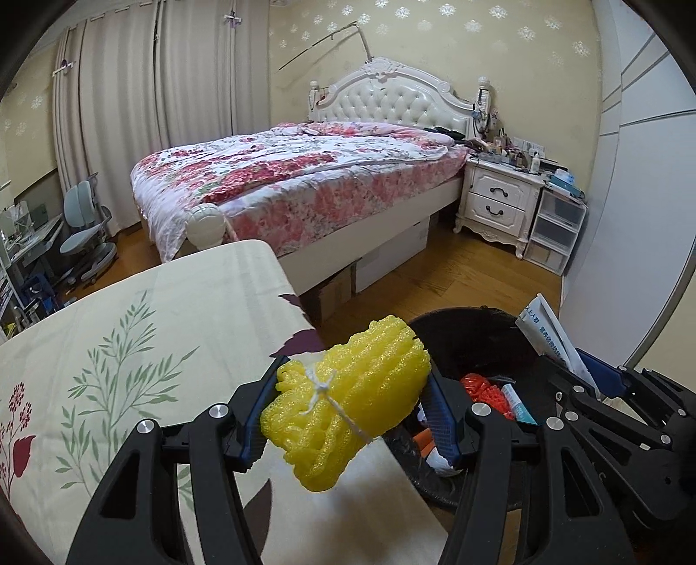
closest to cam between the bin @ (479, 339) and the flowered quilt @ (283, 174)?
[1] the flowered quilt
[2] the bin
[2] the bin

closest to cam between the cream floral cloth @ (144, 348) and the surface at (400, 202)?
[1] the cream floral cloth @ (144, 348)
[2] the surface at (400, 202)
[1] the cream floral cloth @ (144, 348)

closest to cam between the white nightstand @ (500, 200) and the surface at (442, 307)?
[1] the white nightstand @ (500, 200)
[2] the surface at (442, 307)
[2] the surface at (442, 307)

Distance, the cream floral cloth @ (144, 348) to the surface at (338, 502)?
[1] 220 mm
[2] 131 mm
[1] 220 mm

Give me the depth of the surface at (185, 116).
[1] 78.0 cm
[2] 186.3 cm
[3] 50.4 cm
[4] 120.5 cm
[2] 186.3 cm

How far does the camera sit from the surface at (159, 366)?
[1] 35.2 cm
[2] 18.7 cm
[2] 18.7 cm

